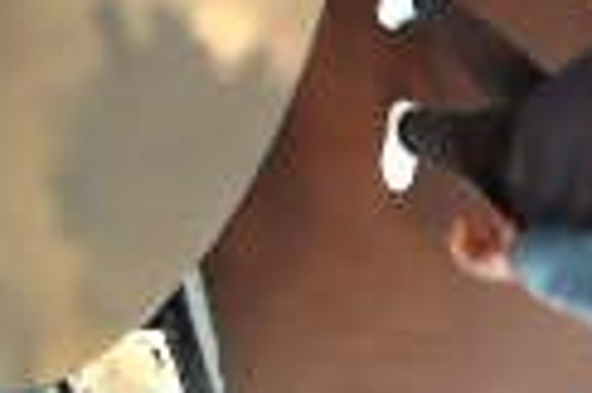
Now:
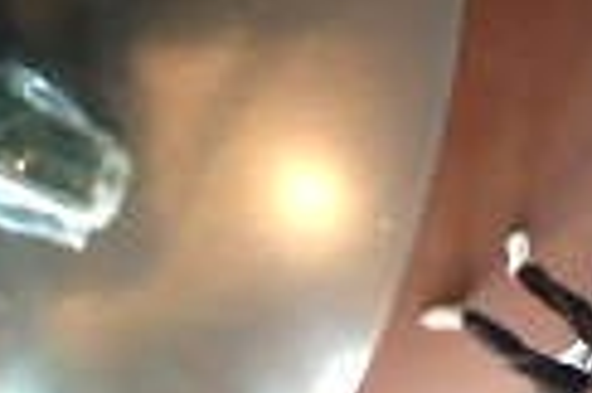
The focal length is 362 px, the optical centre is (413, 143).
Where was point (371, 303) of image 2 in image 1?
[302, 20]
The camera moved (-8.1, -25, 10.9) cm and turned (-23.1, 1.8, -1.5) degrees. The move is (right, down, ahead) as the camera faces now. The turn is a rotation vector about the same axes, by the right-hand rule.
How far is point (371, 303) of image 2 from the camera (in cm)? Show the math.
In image 1: (302, 20)
Lens distortion: too large to triangulate
Estimated depth ≈ 10.4 cm
